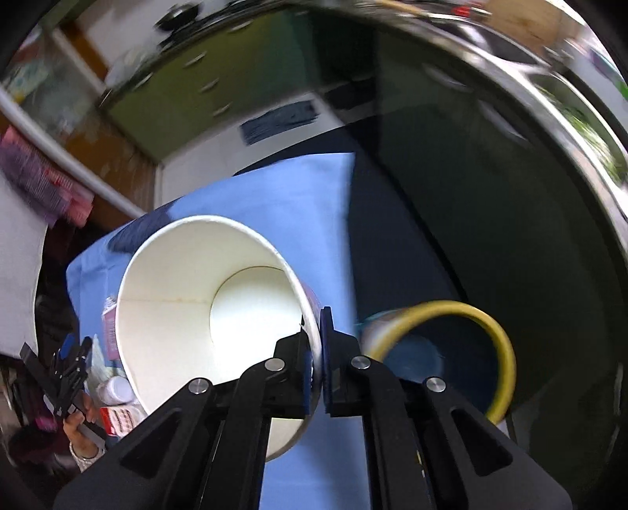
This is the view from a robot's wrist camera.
yellow-rimmed bin position in the image:
(463,353)
pixel of the empty paper noodle cup:
(188,314)
